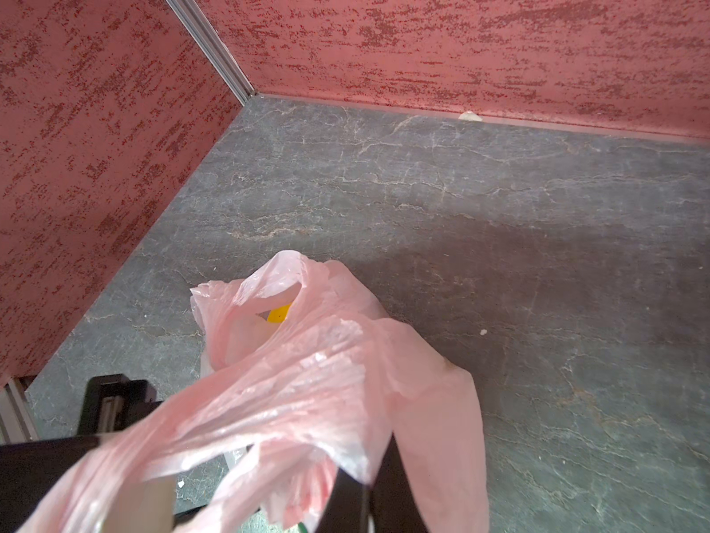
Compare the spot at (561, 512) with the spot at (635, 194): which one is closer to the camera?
The spot at (561, 512)
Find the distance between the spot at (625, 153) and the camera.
Roughly 34.0 centimetres
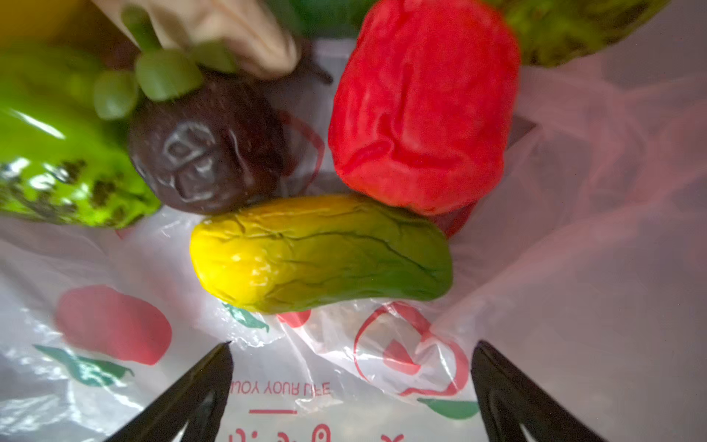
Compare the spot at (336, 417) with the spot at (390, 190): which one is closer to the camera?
The spot at (390, 190)
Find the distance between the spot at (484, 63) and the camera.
Roughly 7.3 centimetres
